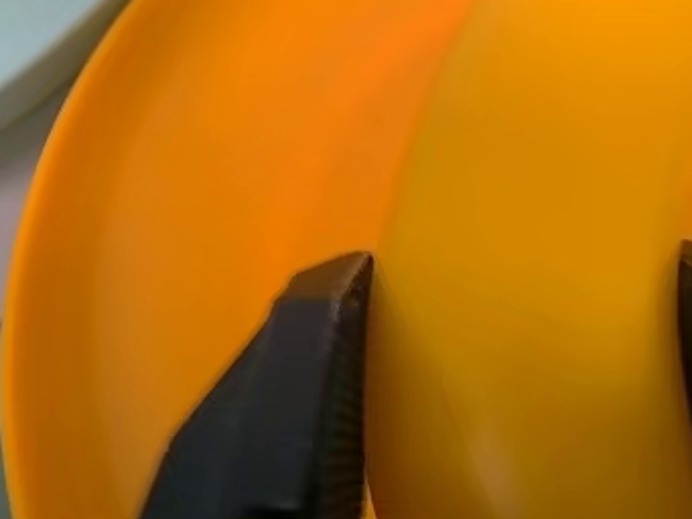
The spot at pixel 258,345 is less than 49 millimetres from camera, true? No.
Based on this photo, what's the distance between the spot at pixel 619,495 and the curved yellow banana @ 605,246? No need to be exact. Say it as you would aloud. Twenty-five millimetres.
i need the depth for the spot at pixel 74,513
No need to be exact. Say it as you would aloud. One hundred seventeen millimetres.
